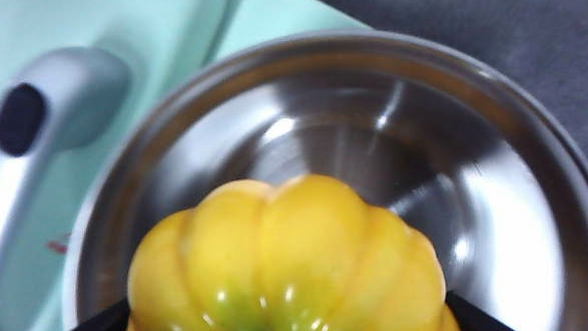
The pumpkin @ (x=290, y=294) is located 38 mm from the end effector's fingertips.
